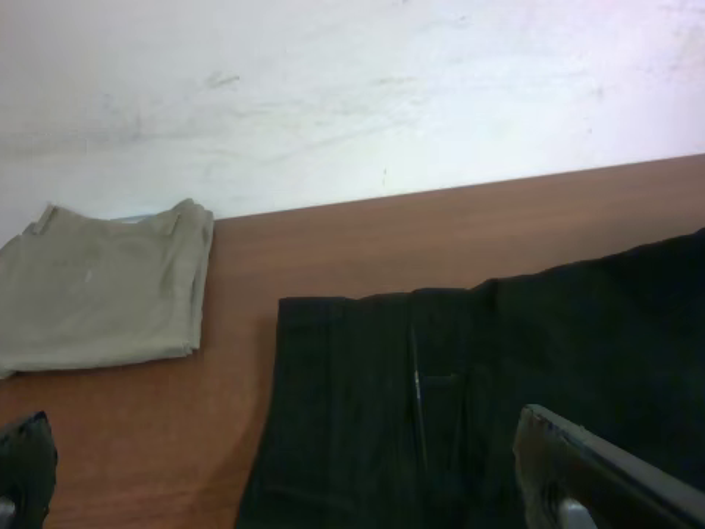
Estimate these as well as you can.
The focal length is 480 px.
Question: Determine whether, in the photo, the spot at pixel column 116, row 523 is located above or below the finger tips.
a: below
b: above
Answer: a: below

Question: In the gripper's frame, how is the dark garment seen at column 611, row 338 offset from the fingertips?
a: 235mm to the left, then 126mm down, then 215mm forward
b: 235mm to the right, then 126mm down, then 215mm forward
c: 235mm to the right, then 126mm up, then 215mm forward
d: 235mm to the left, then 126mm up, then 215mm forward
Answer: b: 235mm to the right, then 126mm down, then 215mm forward

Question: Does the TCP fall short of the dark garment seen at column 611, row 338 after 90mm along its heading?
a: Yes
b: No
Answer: a: Yes

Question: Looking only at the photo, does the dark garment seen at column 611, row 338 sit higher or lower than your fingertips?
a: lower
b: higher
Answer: b: higher

